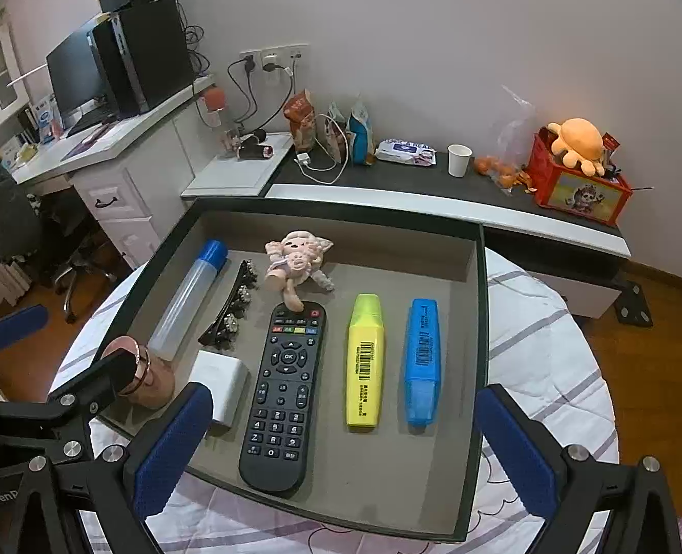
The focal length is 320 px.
Question: Can you tell if the spot at pixel (446, 250) is closer to the camera than the spot at pixel (196, 171)? Write 1 for yes and 0 for no.
Answer: 1

Question: Find the distance between the spot at pixel (490, 521) and the camera. Use centimetres. Digits only.
Answer: 14.7

Question: I'd like to know which is nearer the camera: the spot at pixel (414, 187) or the spot at pixel (334, 285).
Answer: spot at pixel (334, 285)

Question: Figure out whether the spot at pixel (328, 453) or the spot at pixel (365, 51) is nearer the camera.
Answer: spot at pixel (328, 453)

Question: dist the spot at pixel (334, 285) to the spot at pixel (414, 187), in centimetres? Digits only.
Answer: 69.0

Question: How far apart, point to point, are the spot at pixel (446, 250) and the spot at pixel (328, 453), in centimetres? Digits only.
Answer: 19.1

